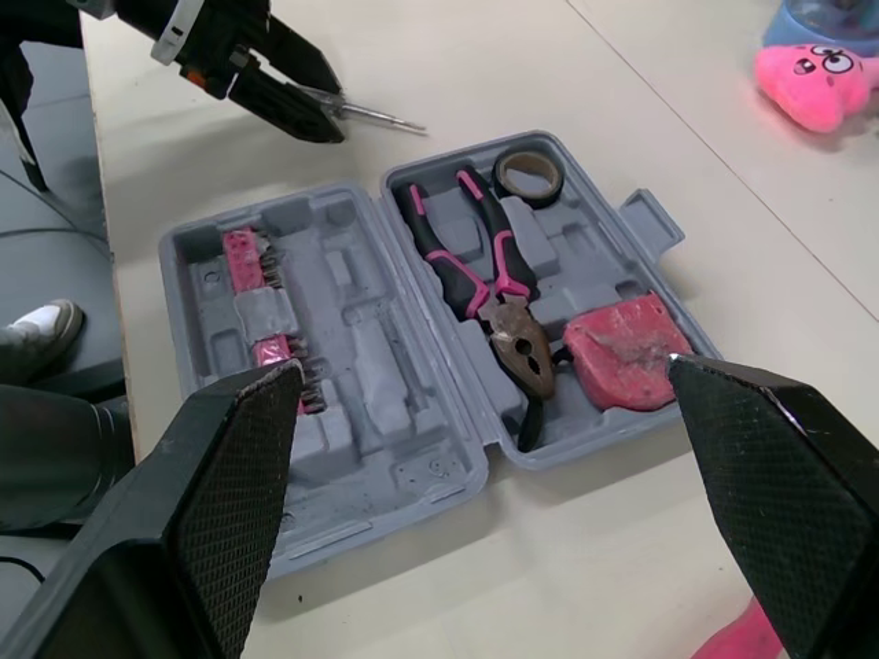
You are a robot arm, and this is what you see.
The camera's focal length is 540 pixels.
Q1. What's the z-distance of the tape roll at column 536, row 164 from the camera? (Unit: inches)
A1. 13.6

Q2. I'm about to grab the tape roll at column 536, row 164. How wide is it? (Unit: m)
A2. 0.043

